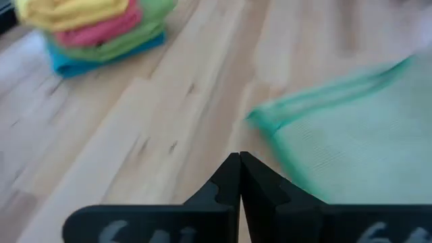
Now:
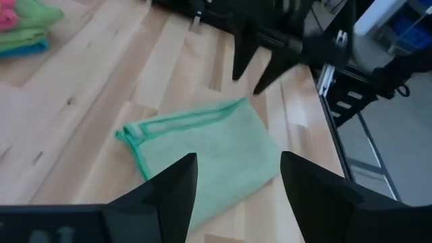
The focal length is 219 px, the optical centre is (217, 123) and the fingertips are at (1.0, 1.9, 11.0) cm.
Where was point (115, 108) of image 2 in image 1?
[236, 91]
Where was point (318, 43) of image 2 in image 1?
out of view
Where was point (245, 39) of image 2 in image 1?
out of view
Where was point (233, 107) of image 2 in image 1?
[395, 70]
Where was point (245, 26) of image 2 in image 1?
out of view
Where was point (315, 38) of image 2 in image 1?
out of view
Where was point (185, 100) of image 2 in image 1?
[315, 72]
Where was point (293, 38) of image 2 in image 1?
out of view
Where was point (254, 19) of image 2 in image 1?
out of view
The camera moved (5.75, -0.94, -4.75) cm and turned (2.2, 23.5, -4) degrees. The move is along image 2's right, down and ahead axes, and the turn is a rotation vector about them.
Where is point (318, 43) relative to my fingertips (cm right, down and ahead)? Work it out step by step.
In image 1: out of view, so can't triangulate
Depth by eye ≈ 23.9 cm
Right of the camera = (x - centre x) * depth / focal length = (318 - 217) * 23.9 / 219 = 11.0 cm
Down from the camera = (y - centre y) * depth / focal length = (43 - 123) * 23.9 / 219 = -8.7 cm
From the fingertips = (right, down, depth) - fingertips = (11.0, -8.7, 23.9) - (1.0, 1.9, 11.0) = (10.0, -10.6, 12.9) cm
Is that point where the fingertips would close? no
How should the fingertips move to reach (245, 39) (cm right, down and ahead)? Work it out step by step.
In image 1: out of view, so can't triangulate
Depth by eye ≈ 28.9 cm
Right of the camera = (x - centre x) * depth / focal length = (245 - 217) * 28.9 / 219 = 3.7 cm
Down from the camera = (y - centre y) * depth / focal length = (39 - 123) * 28.9 / 219 = -11.1 cm
From the fingertips = (right, down, depth) - fingertips = (3.7, -11.1, 28.9) - (1.0, 1.9, 11.0) = (2.7, -13.0, 17.9) cm
Is that point where the fingertips would close? no
